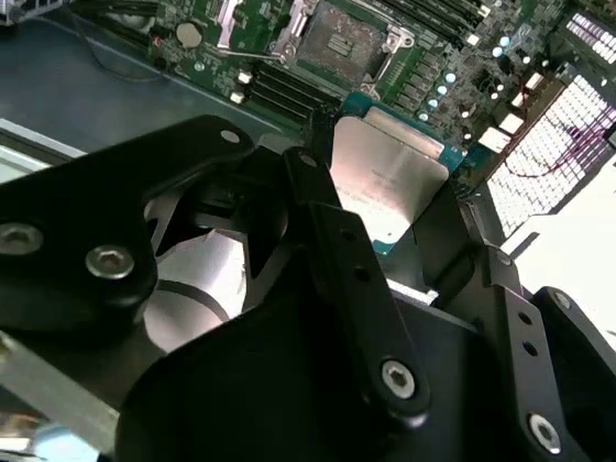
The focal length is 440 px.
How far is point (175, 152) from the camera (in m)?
0.09
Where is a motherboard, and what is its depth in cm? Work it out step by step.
Location: (431, 24)
Opposite edges: (151, 43), (545, 43)
Span in pixels = 545 - 151 = 394 px
Actual span: about 32.2 cm
Distance from the camera = focal length * actual span / span in pixels = 440 * 32.2 / 394 = 36.0 cm
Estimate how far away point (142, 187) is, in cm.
7.8
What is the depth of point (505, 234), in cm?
32.2
